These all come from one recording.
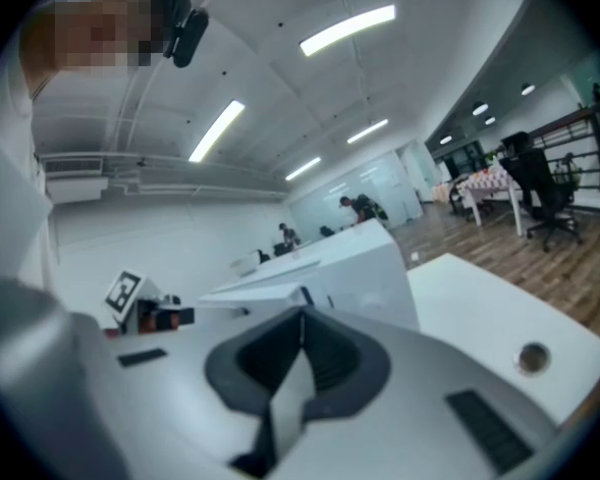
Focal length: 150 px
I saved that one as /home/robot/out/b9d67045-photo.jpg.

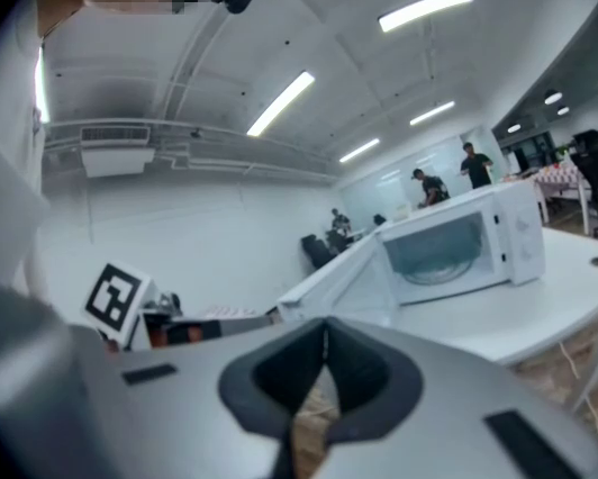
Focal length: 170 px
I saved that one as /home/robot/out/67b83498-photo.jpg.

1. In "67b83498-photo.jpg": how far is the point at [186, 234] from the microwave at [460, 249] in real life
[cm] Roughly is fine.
roughly 327 cm
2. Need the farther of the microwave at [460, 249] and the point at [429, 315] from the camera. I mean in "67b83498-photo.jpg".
the microwave at [460, 249]
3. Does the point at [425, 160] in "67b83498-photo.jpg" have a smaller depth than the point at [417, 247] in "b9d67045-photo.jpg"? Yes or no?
no
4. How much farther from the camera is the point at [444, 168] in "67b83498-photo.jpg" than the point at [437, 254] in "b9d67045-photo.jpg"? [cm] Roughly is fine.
166 cm
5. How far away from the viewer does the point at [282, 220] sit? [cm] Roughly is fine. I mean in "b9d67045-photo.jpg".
roughly 565 cm
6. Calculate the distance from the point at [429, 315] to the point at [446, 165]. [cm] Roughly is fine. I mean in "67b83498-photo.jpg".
roughly 544 cm
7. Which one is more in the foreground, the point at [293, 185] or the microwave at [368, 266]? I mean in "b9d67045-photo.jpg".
the microwave at [368, 266]
